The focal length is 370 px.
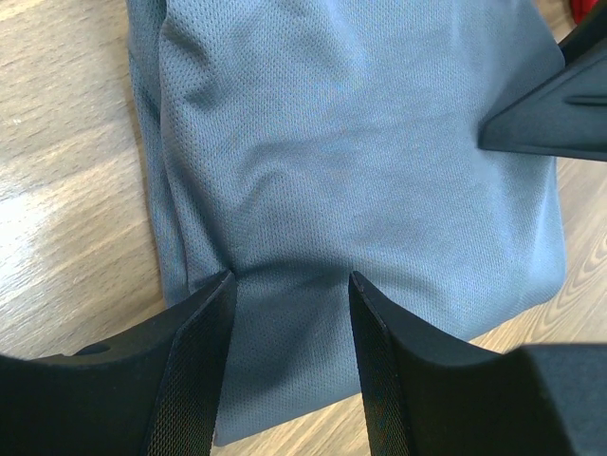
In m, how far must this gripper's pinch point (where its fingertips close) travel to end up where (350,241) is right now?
0.030

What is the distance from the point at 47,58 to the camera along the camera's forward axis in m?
0.121

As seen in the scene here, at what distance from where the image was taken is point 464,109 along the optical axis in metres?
0.183

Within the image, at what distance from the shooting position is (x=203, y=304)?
4.14 inches

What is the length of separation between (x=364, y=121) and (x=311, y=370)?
4.22 inches

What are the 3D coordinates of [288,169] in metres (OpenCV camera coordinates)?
(-0.007, -0.024, 0.145)

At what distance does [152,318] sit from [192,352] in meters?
0.014

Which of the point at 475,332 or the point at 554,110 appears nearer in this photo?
the point at 554,110

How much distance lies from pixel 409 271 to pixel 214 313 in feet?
0.305

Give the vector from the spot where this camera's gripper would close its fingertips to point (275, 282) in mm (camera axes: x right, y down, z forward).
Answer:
(-6, 1, 0)

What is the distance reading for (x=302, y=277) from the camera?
152 millimetres

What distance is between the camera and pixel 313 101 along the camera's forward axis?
0.147 meters

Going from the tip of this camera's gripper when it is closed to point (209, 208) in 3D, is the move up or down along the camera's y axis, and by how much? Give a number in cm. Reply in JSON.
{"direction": "up", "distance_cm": 2.7}

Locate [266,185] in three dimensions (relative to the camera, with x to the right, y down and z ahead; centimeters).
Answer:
(-1.5, -1.8, 14.0)

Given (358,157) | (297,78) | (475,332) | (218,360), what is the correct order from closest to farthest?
(218,360) < (297,78) < (358,157) < (475,332)

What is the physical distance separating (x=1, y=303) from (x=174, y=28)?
4.13 inches

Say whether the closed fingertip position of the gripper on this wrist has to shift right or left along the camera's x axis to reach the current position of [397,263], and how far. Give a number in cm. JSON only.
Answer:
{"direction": "right", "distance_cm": 4.7}

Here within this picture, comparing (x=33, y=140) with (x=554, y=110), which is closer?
(x=33, y=140)

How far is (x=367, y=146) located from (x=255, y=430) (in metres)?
0.129

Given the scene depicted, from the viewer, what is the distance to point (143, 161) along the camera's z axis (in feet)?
0.452

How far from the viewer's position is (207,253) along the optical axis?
0.449 feet

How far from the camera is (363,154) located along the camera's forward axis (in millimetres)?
163

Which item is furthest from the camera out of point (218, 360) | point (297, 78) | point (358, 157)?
point (358, 157)

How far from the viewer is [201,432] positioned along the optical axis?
98mm

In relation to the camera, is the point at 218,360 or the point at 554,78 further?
the point at 554,78

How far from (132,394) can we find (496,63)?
0.212m

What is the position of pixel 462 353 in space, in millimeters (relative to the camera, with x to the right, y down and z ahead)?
(29, 22, 69)
